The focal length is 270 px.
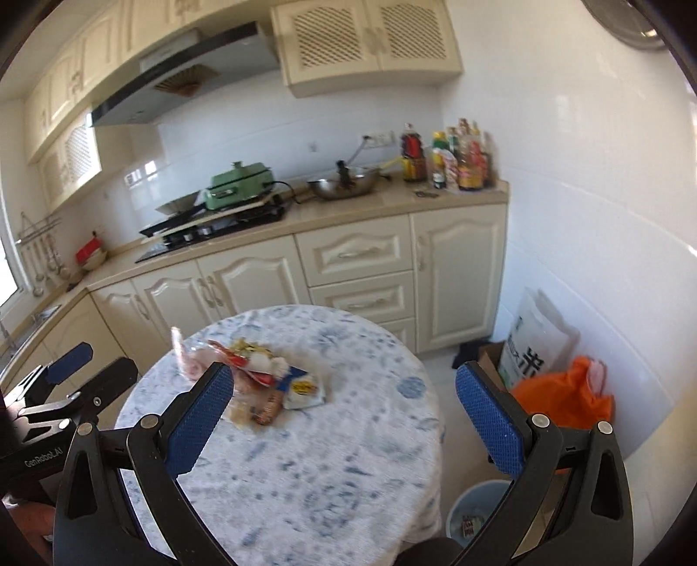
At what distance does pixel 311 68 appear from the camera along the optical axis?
785 mm

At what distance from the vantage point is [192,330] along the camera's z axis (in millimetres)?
1064

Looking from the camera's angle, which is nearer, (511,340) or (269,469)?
(269,469)

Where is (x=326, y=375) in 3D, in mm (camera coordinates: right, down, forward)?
(-24, 133, 390)

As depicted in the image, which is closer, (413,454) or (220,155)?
(413,454)

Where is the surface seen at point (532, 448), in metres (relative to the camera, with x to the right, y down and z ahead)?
(0.056, 0.048, 0.053)

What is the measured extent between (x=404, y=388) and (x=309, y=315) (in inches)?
10.06

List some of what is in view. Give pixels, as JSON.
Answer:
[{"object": "orange plastic bag", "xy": [562, 399]}, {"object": "pale blue round waste bin", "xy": [474, 512]}]

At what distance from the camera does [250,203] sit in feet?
3.020

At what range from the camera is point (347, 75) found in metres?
0.831

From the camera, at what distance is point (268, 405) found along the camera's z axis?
1.103ft

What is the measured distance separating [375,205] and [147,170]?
1375 millimetres

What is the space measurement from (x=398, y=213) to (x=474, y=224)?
0.299 m

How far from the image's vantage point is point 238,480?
0.248 m

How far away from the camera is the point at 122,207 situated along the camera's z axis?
126.0 cm

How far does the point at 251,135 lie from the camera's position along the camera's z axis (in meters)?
1.169

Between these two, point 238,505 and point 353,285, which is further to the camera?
point 353,285

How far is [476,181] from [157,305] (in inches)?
55.46
